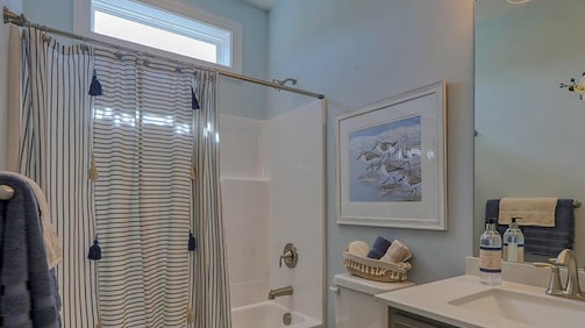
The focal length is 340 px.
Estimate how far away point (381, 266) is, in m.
1.651
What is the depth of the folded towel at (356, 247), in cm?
182.9
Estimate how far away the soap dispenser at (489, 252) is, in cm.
126.3
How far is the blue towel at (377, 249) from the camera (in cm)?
177.2
